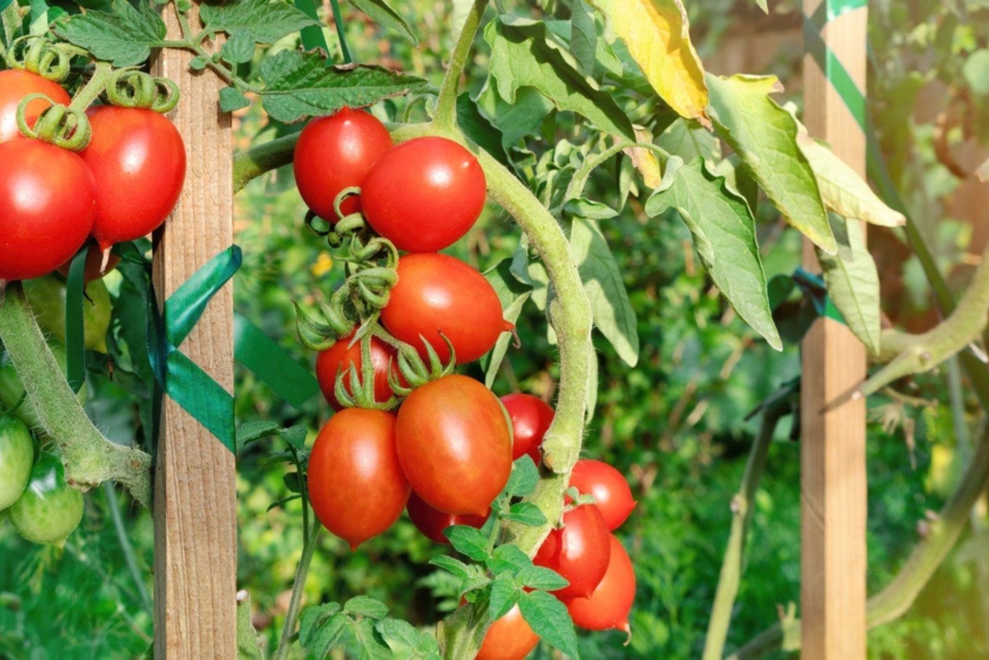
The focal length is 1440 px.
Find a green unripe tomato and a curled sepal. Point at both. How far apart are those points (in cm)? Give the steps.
Green unripe tomato: at (47, 504), depth ≈ 57.0 cm
Curled sepal: at (141, 91), depth ≈ 52.2 cm
Difference across the image ≈ 16.3 cm
Depth difference = 57.0 − 52.2 = 4.8 cm
Total distance = √(difference across the image² + depth difference²) = √(16.3² + 4.8²) = 17.0 cm
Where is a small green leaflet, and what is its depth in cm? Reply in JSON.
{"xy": [719, 239], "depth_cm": 55.8}
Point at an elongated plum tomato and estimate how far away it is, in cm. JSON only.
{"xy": [455, 445], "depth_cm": 51.5}
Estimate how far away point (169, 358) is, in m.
0.55
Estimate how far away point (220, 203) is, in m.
0.55
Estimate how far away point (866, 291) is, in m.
0.70
